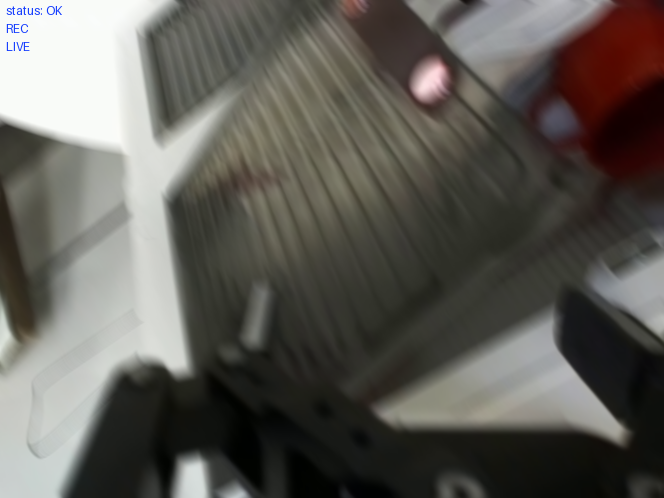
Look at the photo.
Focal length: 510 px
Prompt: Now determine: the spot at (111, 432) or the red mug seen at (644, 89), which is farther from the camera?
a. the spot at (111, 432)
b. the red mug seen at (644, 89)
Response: b

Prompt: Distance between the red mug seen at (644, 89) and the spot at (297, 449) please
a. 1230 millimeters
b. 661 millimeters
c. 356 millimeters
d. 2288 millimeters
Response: c

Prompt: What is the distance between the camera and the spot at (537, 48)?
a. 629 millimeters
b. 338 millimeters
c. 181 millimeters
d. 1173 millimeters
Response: b

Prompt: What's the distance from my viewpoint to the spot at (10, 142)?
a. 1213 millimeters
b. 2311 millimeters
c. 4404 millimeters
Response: a

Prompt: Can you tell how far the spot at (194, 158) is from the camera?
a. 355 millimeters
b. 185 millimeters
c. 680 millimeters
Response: a

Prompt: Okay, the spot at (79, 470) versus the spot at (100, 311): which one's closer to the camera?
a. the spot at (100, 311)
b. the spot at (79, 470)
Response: b

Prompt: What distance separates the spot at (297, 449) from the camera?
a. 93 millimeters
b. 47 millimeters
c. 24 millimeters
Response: a

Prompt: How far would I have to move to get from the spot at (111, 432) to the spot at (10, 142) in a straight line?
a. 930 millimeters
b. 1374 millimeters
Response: b

